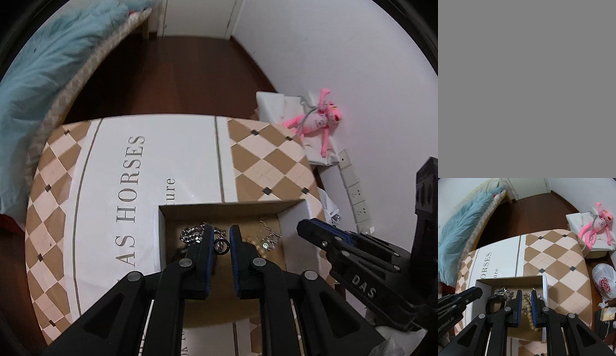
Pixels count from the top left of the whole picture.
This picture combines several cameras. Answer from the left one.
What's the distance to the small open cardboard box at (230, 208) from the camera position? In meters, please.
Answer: Around 0.182 m
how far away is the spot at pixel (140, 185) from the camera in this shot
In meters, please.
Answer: Around 0.223 m
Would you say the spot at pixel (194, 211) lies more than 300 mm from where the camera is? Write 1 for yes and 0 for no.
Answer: 0
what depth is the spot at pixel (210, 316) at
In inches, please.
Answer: Around 5.3 in
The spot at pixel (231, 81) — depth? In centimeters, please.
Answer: Around 113.3 cm
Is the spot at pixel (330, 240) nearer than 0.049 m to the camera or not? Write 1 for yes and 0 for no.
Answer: 0
